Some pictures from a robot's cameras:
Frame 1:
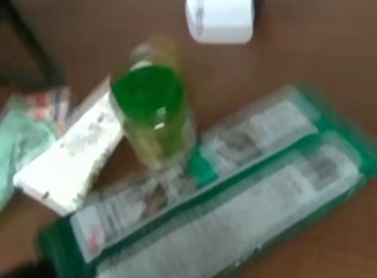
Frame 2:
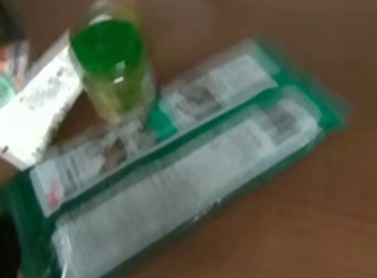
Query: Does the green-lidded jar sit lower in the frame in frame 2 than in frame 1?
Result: No.
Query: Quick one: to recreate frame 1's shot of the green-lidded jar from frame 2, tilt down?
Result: No.
